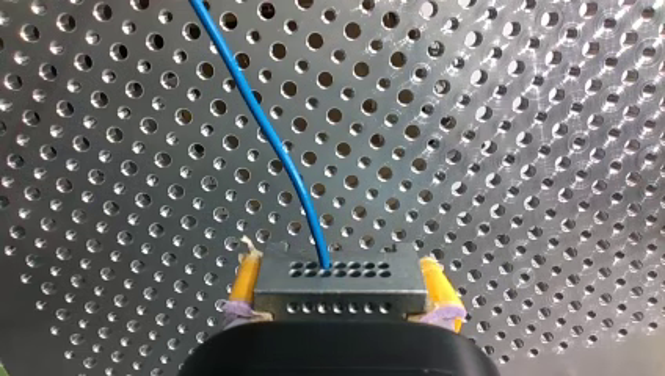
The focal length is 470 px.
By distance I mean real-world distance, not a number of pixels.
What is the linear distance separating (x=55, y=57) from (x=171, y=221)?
10.6cm

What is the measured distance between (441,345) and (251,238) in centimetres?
21.3

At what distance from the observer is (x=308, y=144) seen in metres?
0.266

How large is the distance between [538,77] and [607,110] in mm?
43

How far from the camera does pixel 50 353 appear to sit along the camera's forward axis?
1.034 ft

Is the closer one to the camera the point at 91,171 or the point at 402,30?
the point at 402,30

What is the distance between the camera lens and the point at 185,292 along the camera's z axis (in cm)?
30.0

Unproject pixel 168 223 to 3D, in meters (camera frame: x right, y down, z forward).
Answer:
(-0.099, 0.013, 0.282)

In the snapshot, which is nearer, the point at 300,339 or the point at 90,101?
the point at 300,339

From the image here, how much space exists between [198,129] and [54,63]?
80mm

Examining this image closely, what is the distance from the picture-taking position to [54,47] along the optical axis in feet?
0.809

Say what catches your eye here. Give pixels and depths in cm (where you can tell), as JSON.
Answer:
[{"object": "perforated table", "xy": [510, 157], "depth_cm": 27.5}, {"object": "grey connector", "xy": [341, 289], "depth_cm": 11.9}, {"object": "blue cable", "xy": [258, 118]}]

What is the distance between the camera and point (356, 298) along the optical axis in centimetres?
11.8

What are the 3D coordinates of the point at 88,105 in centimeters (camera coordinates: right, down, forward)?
(-13.3, -5.2, 25.7)

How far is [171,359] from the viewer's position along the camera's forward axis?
31.8cm

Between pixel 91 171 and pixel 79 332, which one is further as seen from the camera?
pixel 79 332

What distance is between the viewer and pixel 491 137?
0.267 metres

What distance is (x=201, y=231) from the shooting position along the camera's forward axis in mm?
285
